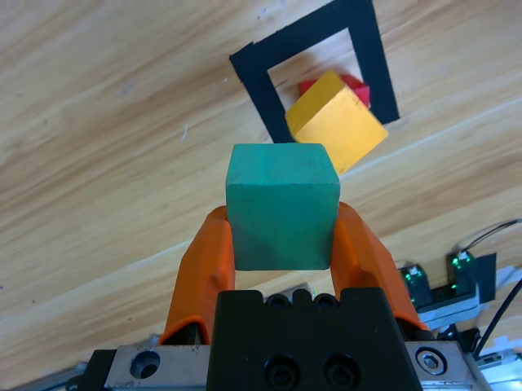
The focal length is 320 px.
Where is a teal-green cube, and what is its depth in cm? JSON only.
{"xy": [283, 186], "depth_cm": 11.3}
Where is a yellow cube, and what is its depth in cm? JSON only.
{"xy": [329, 117], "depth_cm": 17.2}
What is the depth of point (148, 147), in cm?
26.1
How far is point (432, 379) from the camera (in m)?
0.069
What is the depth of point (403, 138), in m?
0.269
